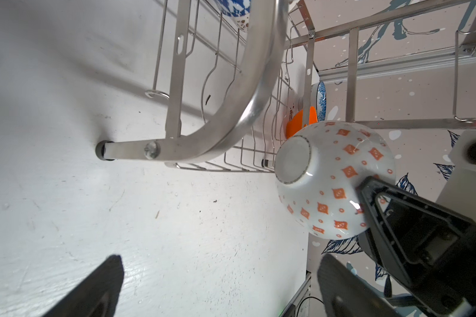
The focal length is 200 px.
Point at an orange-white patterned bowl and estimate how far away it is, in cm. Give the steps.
Location: (325, 160)
Endpoints: (302, 223), (361, 125)
Size in pixels = sqrt((361 - 302)^2 + (223 - 125)^2) = 114 px
True size: about 10.2 cm
Distance = focal length * true size / size in pixels = 200 * 10.2 / 114 = 17.9 cm
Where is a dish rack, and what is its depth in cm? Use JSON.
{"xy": [227, 137], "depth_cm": 8.5}
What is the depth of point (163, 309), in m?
0.228
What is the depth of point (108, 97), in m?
0.172
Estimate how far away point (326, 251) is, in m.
0.760
